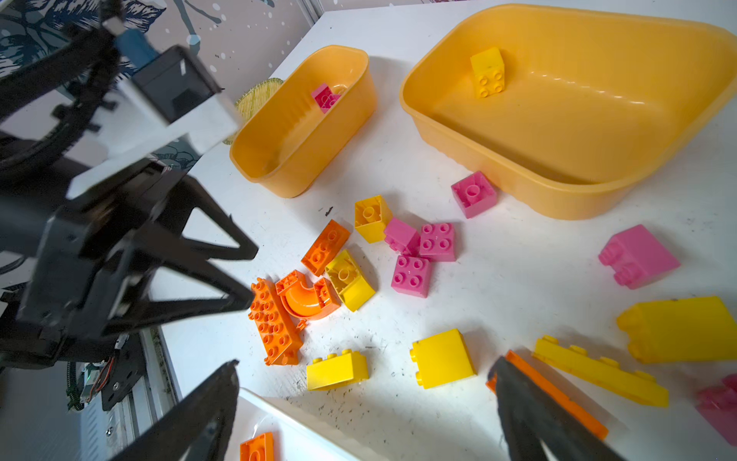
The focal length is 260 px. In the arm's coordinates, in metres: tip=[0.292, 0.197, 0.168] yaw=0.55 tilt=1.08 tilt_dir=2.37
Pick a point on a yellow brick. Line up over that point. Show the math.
Yellow brick: pixel (441, 357)
Where the gripper would land: (435, 387)
Offset right in the picture ≈ 0.007 m
Offset up in the picture ≈ 0.018 m
Picture right, in the arm's axes = (cos(yaw), sin(yaw)) = (cos(0.55), sin(0.55)) = (0.853, 0.523)
Picture up, in the arm's axes = (-sin(yaw), cos(yaw)) = (-0.523, 0.853)
Move = offset right × picture right + offset up × picture up = 0.007 × (0.853, 0.523) + 0.018 × (-0.523, 0.853) = (-0.003, 0.019) m
New position = tip + move = (0.292, 0.197) + (-0.003, 0.019) = (0.289, 0.216) m
Length of the move = √((-0.003)² + 0.019²) = 0.019 m
Lined up already (within 0.02 m)? 0.019 < 0.02, so yes
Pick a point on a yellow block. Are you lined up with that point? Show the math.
Yellow block: pixel (635, 386)
Where the gripper would land: (435, 387)
Offset right in the picture ≈ 0.116 m
Offset up in the picture ≈ -0.002 m
Picture right, in the arm's axes = (cos(yaw), sin(yaw)) = (cos(0.55), sin(0.55)) = (0.853, 0.523)
Picture up, in the arm's axes = (-sin(yaw), cos(yaw)) = (-0.523, 0.853)
Move = offset right × picture right + offset up × picture up = 0.116 × (0.853, 0.523) + (-0.002) × (-0.523, 0.853) = (0.100, 0.059) m
New position = tip + move = (0.292, 0.197) + (0.100, 0.059) = (0.392, 0.256) m
Length of the move = √(0.100² + 0.059²) = 0.116 m
Lined up (within 0.02 m)? 0.116 ≥ 0.02, so no
